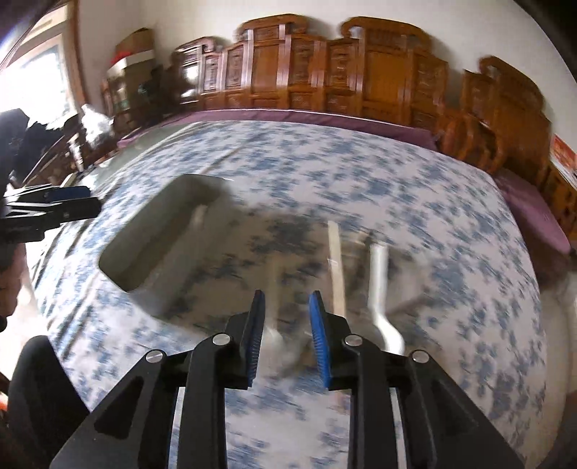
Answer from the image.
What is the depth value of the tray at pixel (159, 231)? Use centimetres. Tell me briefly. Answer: The tray at pixel (159, 231) appears at a camera distance of 31.4 cm.
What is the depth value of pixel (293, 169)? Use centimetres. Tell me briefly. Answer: Pixel (293, 169) appears at a camera distance of 41.4 cm.
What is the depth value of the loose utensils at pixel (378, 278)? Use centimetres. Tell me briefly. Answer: The loose utensils at pixel (378, 278) appears at a camera distance of 24.3 cm.
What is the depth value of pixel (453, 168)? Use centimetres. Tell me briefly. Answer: Pixel (453, 168) appears at a camera distance of 43.0 cm.
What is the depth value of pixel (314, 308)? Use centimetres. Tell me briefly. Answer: Pixel (314, 308) appears at a camera distance of 10.7 cm.
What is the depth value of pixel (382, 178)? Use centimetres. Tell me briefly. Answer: Pixel (382, 178) appears at a camera distance of 38.7 cm.
